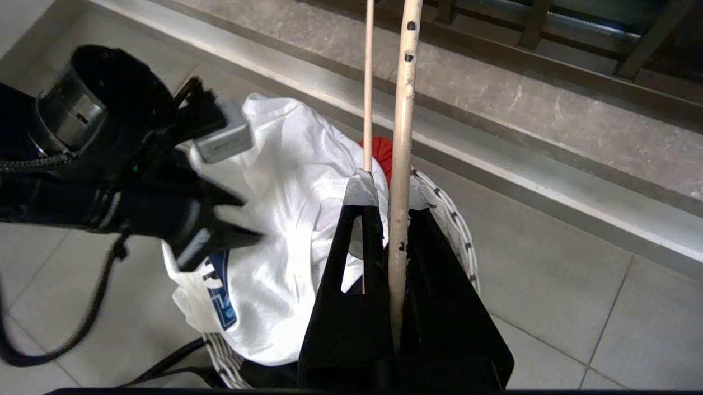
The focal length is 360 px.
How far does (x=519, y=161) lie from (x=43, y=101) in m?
0.65

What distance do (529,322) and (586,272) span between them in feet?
0.48

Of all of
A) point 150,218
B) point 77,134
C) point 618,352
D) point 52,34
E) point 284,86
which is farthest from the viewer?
point 52,34

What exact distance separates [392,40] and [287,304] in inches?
18.33

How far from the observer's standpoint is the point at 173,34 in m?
1.00

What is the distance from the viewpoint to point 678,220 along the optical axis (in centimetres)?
54.4

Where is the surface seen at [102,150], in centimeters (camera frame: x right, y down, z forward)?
(-14.5, -2.8, 21.1)

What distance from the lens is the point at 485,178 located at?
2.489 feet

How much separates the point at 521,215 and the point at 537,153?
199 millimetres

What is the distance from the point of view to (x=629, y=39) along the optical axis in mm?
480

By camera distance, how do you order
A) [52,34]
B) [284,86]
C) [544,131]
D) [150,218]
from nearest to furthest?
[150,218]
[544,131]
[284,86]
[52,34]

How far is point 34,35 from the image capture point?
1188 mm

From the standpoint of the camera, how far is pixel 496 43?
0.53 metres

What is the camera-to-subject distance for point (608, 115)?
1.660ft

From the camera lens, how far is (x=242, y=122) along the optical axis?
0.896 feet

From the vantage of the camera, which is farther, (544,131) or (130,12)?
(130,12)

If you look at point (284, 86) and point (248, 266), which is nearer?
point (248, 266)

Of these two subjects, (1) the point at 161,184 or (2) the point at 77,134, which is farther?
(1) the point at 161,184

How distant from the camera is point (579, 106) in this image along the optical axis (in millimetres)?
519

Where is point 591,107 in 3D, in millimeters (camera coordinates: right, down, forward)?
(341, -129, 514)

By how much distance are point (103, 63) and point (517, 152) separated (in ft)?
1.96

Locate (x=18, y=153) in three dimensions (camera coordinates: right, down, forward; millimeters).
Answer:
(-187, -25, 204)

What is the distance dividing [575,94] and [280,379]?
0.56m
